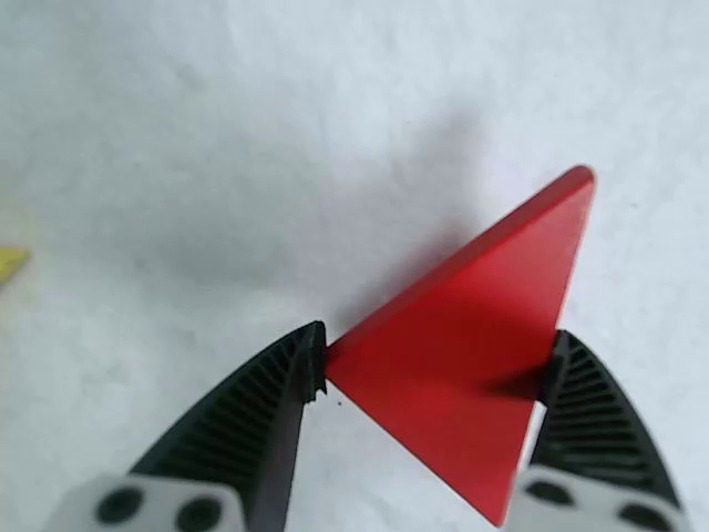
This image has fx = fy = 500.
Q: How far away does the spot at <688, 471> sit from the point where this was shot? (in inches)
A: around 7.0 in
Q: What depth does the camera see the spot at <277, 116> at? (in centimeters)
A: around 12.0 cm
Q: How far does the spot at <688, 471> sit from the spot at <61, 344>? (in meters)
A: around 0.213 m
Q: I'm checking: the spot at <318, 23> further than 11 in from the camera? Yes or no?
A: no
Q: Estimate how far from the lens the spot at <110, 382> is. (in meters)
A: around 0.152 m
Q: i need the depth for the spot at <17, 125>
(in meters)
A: around 0.119 m
